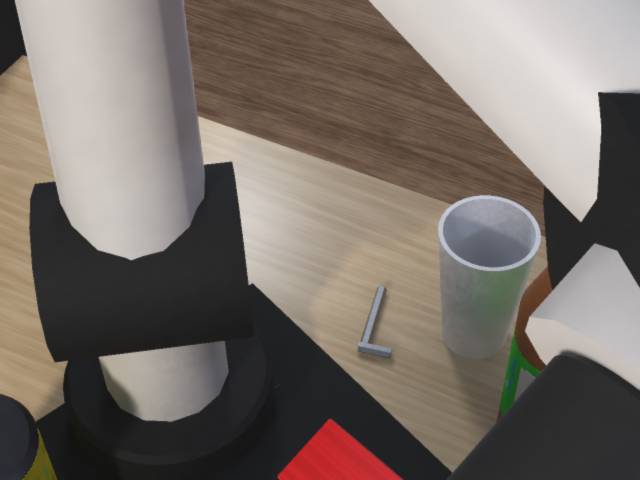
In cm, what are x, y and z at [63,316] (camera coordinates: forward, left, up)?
(59.5, 13.8, -4.1)

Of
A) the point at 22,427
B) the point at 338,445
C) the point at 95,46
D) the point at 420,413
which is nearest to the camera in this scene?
the point at 338,445

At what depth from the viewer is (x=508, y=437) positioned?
308 millimetres

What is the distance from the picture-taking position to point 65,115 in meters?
0.54

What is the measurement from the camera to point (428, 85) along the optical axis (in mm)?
1924

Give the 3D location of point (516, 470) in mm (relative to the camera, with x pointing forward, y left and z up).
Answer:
(299, -53, -62)

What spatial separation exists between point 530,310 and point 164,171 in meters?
0.21

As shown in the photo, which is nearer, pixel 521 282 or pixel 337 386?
pixel 521 282

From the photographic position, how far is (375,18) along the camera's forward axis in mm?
2052

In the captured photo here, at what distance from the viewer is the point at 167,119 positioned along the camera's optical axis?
555mm

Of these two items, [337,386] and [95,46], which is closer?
[95,46]

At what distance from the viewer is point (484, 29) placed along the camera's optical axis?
0.33m

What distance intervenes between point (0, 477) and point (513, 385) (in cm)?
29.5

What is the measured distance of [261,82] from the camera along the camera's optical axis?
1.93 meters

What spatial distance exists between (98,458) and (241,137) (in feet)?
1.06

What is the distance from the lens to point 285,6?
208.0 centimetres

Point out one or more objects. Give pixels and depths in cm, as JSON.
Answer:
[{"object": "hex key", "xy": [371, 327], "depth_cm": 78.2}]

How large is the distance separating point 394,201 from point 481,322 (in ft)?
0.56
